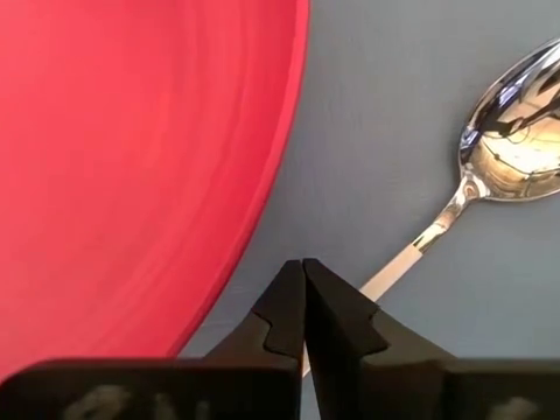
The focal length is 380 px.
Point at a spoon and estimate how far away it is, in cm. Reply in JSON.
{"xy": [557, 117], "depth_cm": 10.4}
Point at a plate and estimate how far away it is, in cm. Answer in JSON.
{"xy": [96, 111], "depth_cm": 13.1}
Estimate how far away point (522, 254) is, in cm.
10.5
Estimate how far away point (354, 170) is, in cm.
11.0
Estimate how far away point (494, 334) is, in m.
0.105
